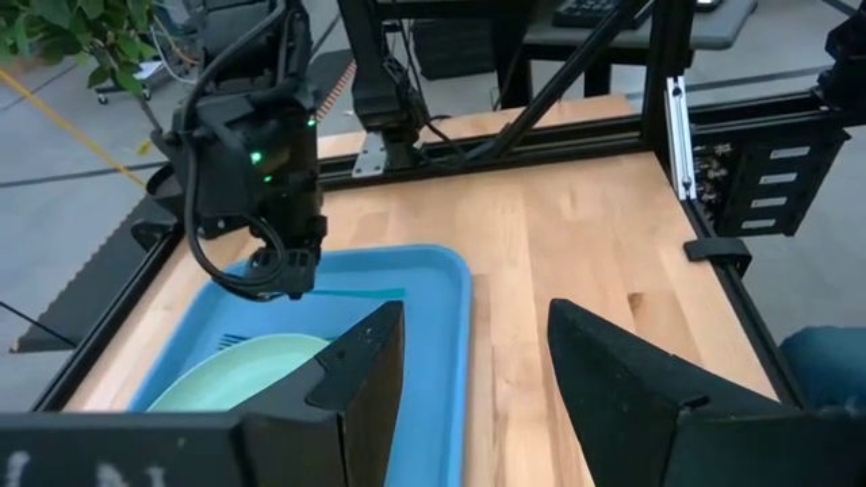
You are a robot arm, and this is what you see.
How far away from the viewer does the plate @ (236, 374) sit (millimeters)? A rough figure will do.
~456 millimetres.
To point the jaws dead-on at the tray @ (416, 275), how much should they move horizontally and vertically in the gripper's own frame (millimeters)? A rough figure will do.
Left by 36 millimetres and down by 155 millimetres.
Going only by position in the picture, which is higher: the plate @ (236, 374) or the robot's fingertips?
The robot's fingertips.
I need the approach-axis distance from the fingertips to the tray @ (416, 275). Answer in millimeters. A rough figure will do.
~388 millimetres.
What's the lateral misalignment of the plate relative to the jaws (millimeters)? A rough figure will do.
Left by 221 millimetres.
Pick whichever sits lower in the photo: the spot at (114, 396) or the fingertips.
The spot at (114, 396).
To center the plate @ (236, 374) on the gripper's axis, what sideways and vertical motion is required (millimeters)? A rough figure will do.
Left by 221 millimetres and down by 224 millimetres.
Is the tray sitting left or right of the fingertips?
Left.
